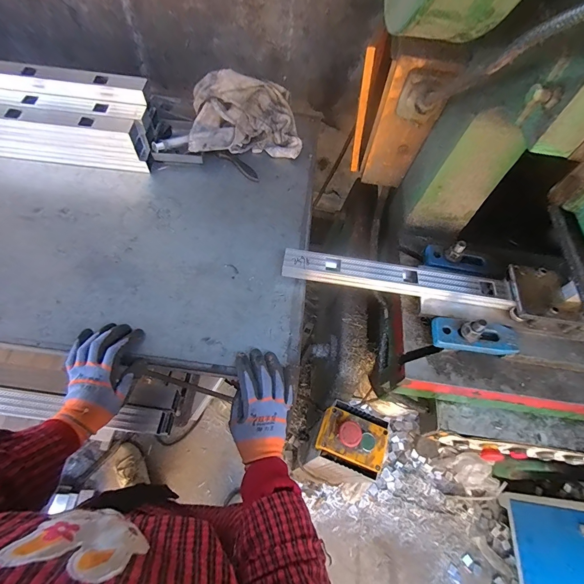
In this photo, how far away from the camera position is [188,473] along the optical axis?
118.5 centimetres

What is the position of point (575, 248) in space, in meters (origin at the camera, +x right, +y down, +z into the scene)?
(0.396, -0.061, 0.457)

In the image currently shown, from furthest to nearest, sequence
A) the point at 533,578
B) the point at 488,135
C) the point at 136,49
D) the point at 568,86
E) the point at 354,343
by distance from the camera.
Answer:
the point at 136,49, the point at 533,578, the point at 354,343, the point at 488,135, the point at 568,86

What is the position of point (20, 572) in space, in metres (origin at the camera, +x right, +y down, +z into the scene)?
(-0.159, 0.164, 0.191)

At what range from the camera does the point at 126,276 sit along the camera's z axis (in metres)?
0.574

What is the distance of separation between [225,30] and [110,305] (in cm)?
119.1

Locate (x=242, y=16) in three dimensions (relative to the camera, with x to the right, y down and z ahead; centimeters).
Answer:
(-17.4, -97.7, 115.7)

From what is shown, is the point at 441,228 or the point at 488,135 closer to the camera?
the point at 488,135

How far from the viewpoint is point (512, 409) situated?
617mm

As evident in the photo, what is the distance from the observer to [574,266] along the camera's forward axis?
0.456 meters

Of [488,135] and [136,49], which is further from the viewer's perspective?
[136,49]

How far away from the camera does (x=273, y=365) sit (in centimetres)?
50.3

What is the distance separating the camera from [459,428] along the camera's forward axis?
23.86 inches

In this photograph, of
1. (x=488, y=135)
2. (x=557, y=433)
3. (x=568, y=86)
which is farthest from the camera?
(x=557, y=433)

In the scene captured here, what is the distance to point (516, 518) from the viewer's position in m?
1.096

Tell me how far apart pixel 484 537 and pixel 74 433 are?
1.353 m

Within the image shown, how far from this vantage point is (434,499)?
1.182 m

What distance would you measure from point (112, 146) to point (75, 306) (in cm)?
32.9

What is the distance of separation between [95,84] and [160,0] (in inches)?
33.27

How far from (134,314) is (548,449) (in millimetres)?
792

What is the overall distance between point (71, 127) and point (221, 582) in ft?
2.454

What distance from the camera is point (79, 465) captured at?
3.844 ft

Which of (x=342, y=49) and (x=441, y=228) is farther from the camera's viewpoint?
(x=342, y=49)
